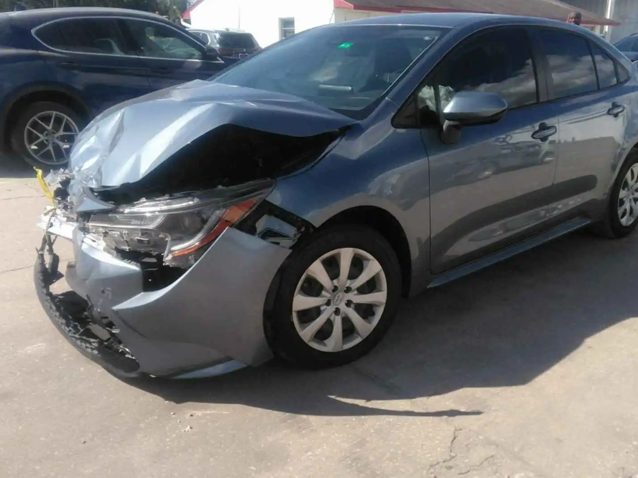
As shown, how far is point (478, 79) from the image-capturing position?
3926 millimetres

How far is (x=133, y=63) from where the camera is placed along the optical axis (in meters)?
8.15

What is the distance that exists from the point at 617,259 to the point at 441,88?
2215 millimetres

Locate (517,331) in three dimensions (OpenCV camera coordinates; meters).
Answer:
(1.12, 0.52, 3.81)

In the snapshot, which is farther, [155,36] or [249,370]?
[155,36]

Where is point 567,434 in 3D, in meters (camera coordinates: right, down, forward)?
(1.05, 0.83, 2.84)

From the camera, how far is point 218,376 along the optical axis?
328 centimetres

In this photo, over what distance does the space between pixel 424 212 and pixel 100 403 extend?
181cm

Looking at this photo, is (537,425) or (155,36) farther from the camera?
(155,36)

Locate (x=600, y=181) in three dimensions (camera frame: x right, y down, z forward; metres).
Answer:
(2.00, -0.41, 4.83)

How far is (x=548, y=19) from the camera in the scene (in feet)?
14.6

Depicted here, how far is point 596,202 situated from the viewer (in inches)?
192

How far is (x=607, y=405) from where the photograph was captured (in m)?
3.06

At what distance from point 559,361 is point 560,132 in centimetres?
159

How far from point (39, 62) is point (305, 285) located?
568 centimetres

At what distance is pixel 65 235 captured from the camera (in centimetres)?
331

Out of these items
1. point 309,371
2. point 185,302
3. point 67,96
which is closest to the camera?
point 185,302

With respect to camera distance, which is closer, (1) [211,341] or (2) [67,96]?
(1) [211,341]

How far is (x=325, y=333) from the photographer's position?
3264 mm

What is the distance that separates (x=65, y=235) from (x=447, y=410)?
6.45 ft

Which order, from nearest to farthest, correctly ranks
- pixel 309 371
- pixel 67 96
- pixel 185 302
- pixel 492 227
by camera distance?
pixel 185 302, pixel 309 371, pixel 492 227, pixel 67 96

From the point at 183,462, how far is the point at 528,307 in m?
2.37

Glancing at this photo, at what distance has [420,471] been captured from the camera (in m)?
2.61
